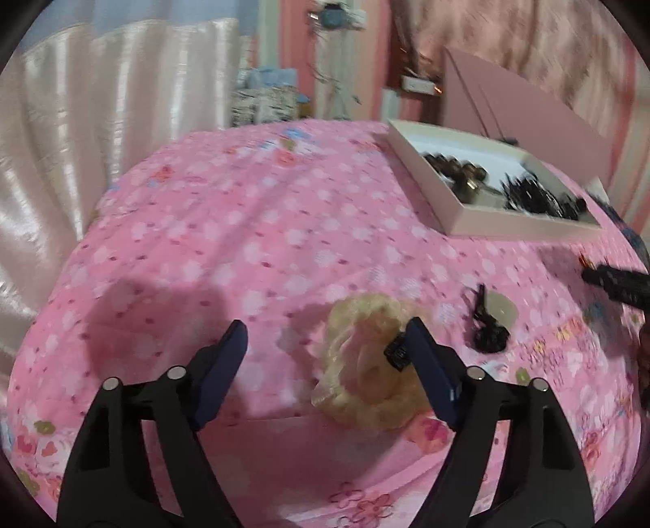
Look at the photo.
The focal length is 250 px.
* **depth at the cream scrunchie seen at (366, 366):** 0.115 metres
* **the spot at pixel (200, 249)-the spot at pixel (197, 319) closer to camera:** the spot at pixel (197, 319)
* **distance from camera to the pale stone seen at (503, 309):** 0.142 metres
